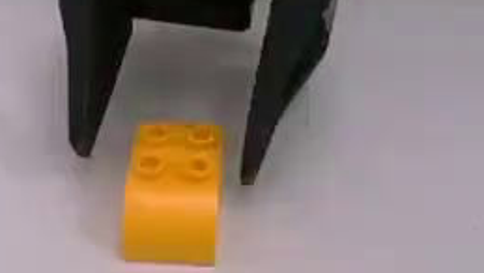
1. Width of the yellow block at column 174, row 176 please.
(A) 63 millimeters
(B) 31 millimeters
(B)
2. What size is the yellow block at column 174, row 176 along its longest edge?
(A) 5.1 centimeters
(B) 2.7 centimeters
(A)
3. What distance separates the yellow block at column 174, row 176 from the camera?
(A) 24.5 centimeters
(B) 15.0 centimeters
(A)
